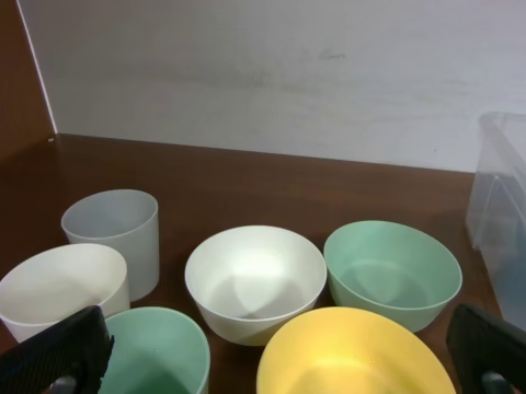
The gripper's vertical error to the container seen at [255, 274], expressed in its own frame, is 15 centimetres down.
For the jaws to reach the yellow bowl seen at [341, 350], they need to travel 4 centimetres to the right, 15 centimetres down and 12 centimetres forward.
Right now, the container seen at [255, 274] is 26 centimetres from the gripper tips.
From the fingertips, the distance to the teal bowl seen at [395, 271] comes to 30 centimetres.
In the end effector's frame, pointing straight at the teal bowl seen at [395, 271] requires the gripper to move down.
